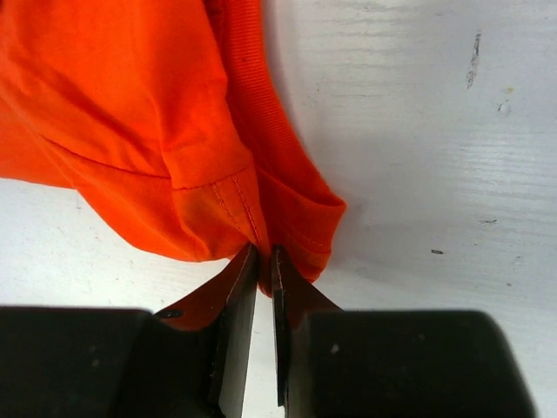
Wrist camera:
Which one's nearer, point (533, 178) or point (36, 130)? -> point (533, 178)
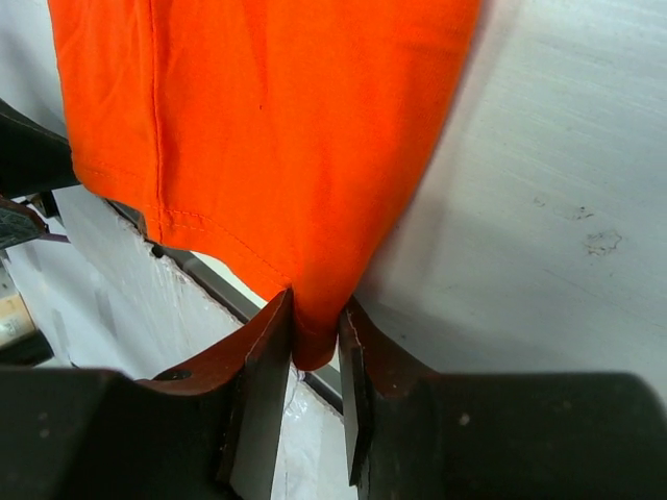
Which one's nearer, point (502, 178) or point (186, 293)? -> point (502, 178)
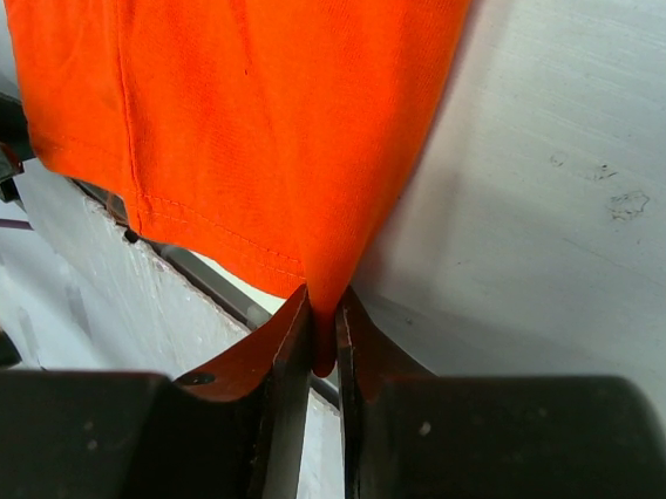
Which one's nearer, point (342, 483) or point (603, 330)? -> point (603, 330)
